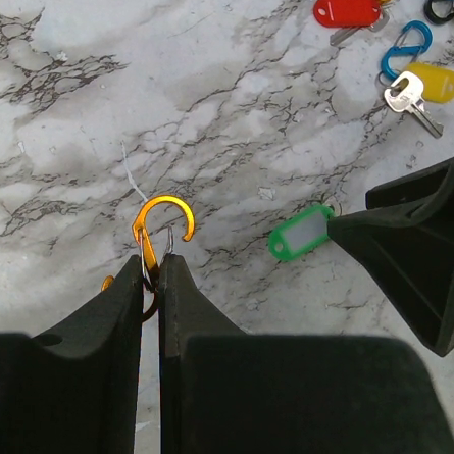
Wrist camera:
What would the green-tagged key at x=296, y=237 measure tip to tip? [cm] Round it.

5

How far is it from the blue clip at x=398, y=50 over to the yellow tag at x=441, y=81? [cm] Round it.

4

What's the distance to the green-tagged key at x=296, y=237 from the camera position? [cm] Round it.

25

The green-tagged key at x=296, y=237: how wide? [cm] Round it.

2

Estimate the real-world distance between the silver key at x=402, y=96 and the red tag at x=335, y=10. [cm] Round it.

7

